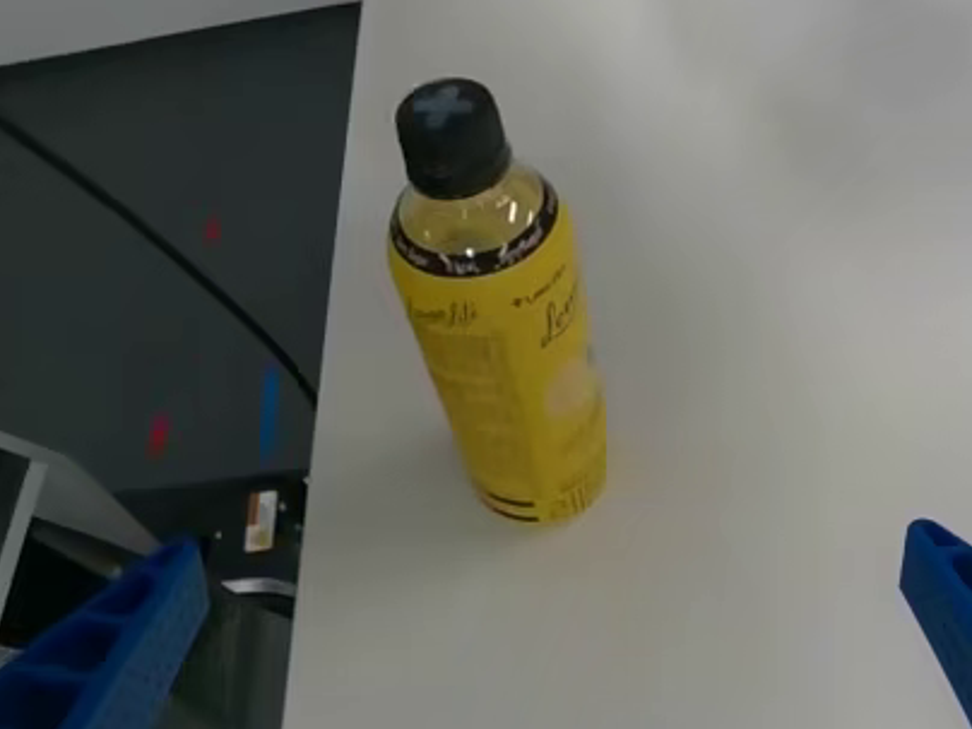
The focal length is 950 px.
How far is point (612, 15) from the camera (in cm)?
64.8
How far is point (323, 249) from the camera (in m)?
1.55
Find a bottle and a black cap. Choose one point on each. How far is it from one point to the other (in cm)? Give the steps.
Bottle: at (484, 268), depth: about 28.8 cm
Black cap: at (446, 140), depth: about 26.8 cm
Offset across the image: about 3.7 cm
Depth offset = 28.8 - 26.8 = 2.0 cm
Distance = sqrt(offset across the image^2 + depth offset^2) = sqrt(3.7^2 + 2.0^2) = 4.2 cm
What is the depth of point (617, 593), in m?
0.38
